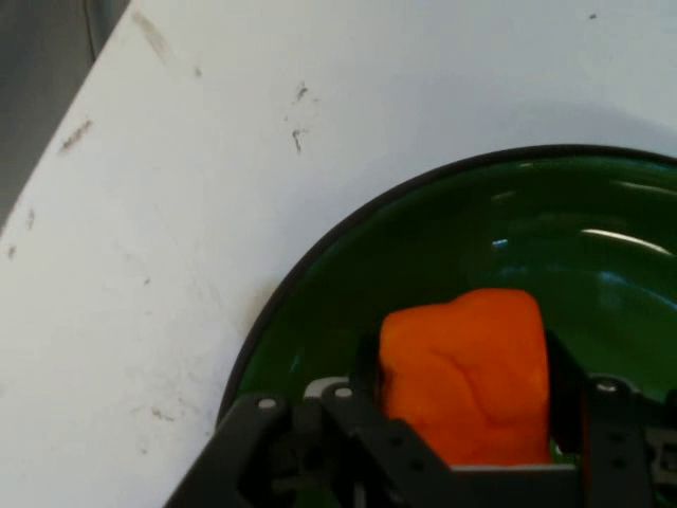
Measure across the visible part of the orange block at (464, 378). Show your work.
Actual size: about 4.0 cm
Edge pixels: (384, 382), (547, 374)
Size in the image = sqrt((547 - 384)^2 + (382 - 374)^2) = 163 px
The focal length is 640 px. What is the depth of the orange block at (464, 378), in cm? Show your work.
Depth = focal length * actual size / size in the image = 640 * 4.0 / 163 = 15.7 cm
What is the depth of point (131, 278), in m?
0.26
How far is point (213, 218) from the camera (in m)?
0.26
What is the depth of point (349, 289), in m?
0.23
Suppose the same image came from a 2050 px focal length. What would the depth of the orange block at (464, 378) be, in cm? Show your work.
Depth = focal length * actual size / size in the image = 2050 * 4.0 / 163 = 50.3 cm
